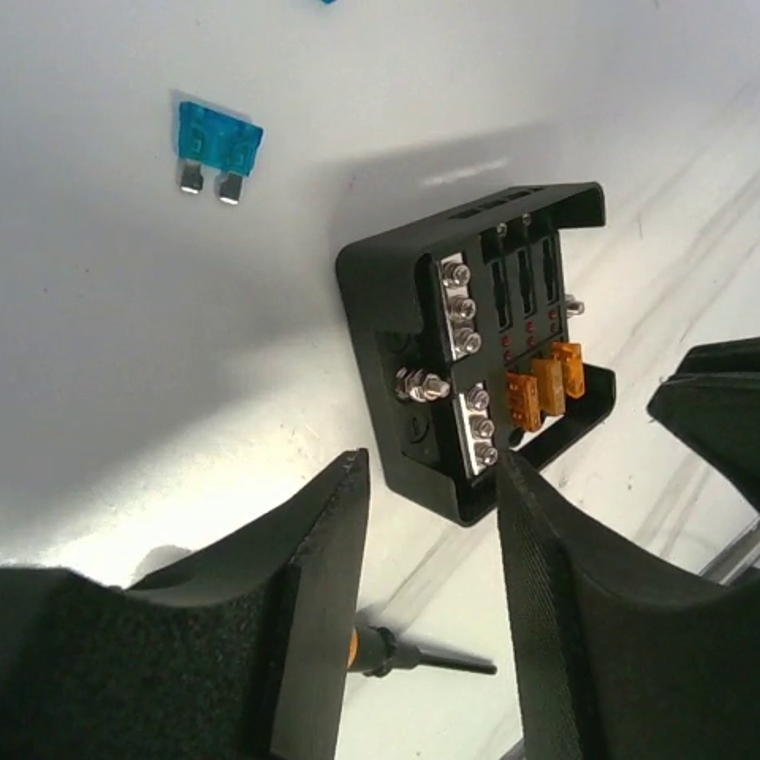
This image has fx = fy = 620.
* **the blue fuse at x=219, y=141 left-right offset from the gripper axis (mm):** left 43
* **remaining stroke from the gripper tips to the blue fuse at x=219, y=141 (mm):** 53
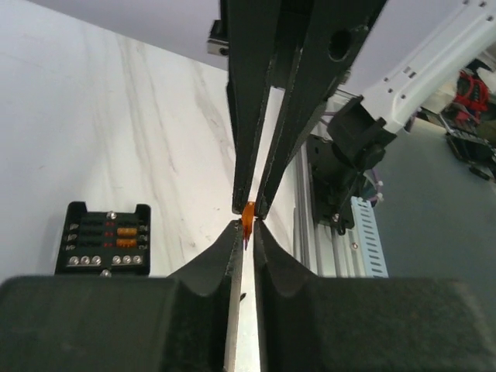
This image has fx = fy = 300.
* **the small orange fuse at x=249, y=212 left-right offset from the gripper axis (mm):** right 7
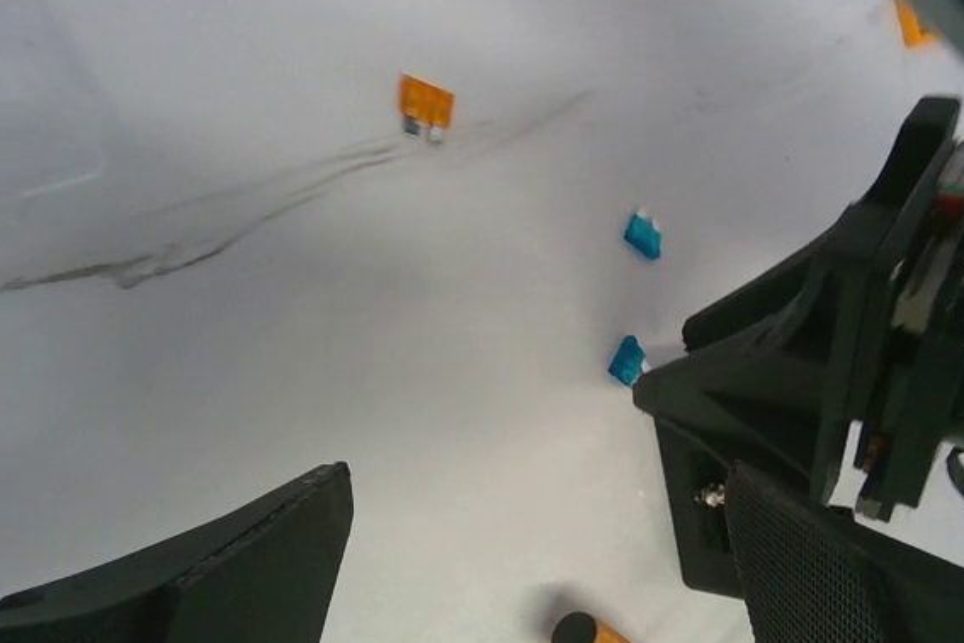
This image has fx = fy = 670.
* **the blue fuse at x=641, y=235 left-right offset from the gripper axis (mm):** right 51
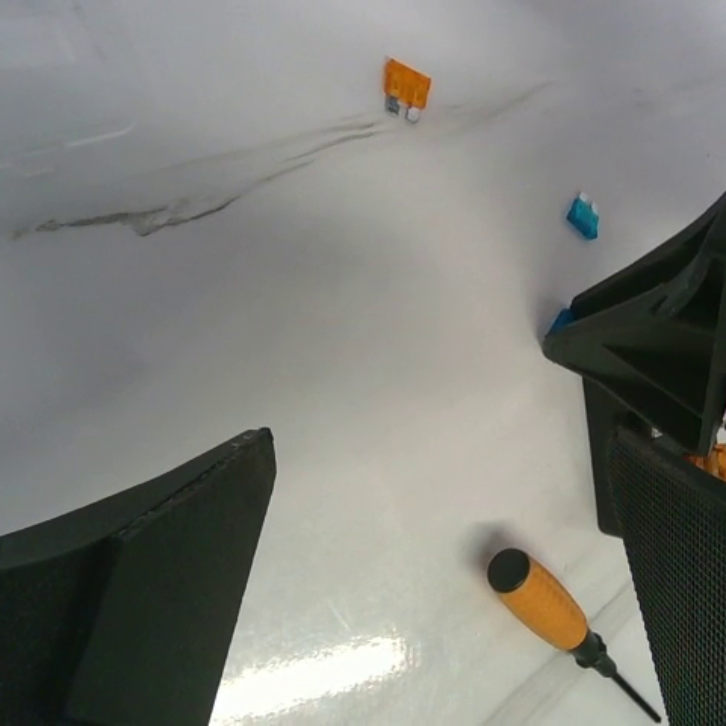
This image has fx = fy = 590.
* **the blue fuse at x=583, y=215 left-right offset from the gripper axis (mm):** right 74
